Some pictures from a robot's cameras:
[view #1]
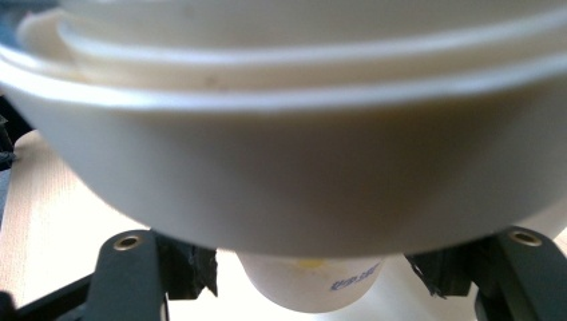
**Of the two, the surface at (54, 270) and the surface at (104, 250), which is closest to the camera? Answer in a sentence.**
The surface at (104, 250) is in front.

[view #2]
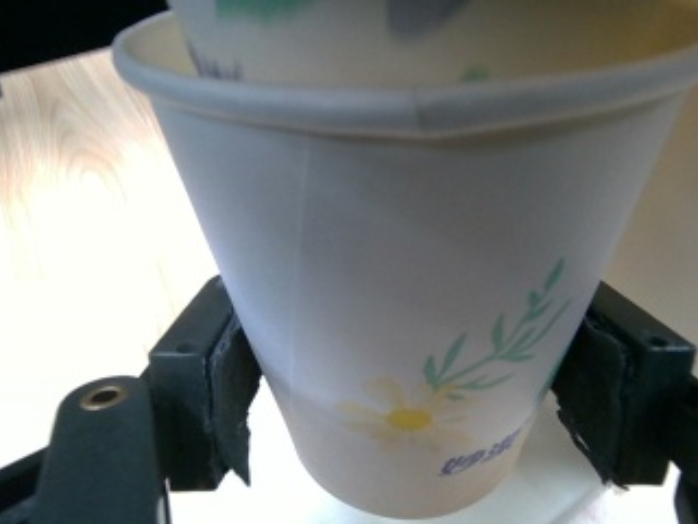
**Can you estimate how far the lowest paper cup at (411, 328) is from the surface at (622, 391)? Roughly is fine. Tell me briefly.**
Just about 4 cm.

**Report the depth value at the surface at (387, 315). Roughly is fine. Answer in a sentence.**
The camera is 5 cm from the surface at (387, 315).

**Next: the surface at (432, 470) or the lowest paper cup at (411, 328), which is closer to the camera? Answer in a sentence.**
It's the lowest paper cup at (411, 328).

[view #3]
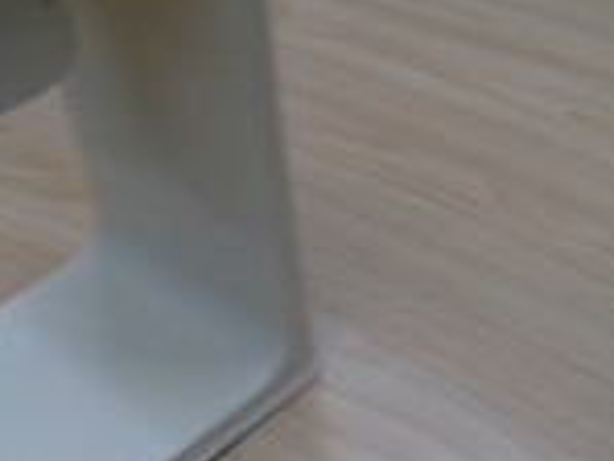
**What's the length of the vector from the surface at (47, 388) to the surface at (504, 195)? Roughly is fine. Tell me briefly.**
Roughly 19 cm.

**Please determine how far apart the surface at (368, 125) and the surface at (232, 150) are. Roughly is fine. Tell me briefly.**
Around 18 cm, point to point.

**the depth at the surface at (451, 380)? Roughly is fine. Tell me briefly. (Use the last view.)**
About 28 cm.

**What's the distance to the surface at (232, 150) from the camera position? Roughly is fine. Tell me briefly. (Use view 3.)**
Depth: 24 cm.

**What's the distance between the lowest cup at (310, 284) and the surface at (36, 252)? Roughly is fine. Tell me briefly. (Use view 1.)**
26 cm

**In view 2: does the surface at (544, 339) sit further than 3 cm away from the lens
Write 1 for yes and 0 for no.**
1

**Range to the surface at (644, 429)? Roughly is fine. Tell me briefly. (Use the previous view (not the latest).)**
About 7 cm from the camera.

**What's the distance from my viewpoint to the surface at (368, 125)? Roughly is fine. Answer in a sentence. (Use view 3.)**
That's 41 cm.

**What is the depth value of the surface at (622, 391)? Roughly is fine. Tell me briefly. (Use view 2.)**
Roughly 7 cm.

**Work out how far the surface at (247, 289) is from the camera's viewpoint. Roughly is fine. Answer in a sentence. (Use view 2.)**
It's 6 cm away.

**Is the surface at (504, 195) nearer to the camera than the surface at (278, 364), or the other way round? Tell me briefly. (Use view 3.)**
Going with the surface at (278, 364).

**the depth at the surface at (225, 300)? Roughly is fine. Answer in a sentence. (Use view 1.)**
It's roughly 18 cm from the lens.

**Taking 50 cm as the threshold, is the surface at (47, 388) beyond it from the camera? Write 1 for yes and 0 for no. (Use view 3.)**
0

